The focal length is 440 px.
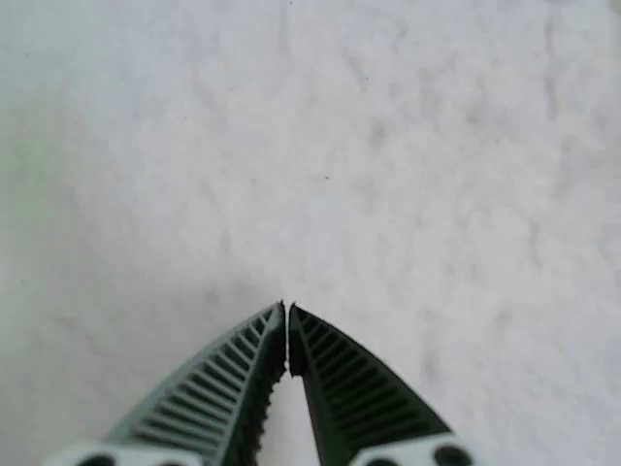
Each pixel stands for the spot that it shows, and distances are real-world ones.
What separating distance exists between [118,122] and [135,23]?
0.137ft

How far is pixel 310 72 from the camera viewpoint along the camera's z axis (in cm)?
17.3

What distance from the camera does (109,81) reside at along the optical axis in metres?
0.175

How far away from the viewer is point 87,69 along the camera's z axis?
0.578 ft

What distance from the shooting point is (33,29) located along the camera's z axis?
17.4 cm

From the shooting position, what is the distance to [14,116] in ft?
0.555

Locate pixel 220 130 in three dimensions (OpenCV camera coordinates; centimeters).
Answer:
(-3.5, -4.1, 17.1)

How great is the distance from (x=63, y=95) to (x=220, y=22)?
0.069 meters

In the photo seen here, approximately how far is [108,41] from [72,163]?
52 millimetres

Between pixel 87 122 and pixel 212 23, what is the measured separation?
6.3cm

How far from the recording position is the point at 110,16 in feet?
0.588

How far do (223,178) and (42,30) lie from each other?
9.3 centimetres

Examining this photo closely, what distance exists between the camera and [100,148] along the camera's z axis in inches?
6.77

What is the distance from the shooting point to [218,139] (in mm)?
170

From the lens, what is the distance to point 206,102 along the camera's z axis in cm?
17.2

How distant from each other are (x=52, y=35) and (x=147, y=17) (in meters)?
0.038

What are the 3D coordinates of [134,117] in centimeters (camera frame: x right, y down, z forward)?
(-6.9, -4.7, 17.3)

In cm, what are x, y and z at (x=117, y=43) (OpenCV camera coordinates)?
(-7.7, -7.8, 17.7)
